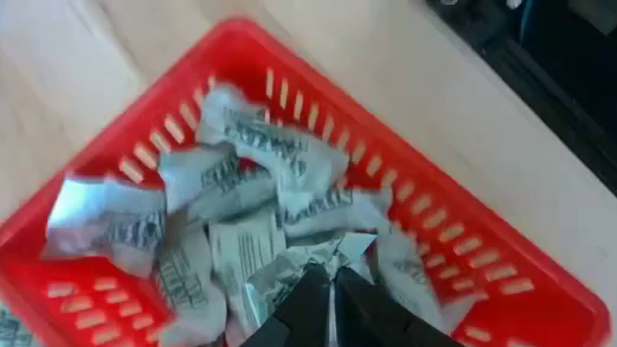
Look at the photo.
The breadth of the packet at (105, 223) is about 1.5 inches.
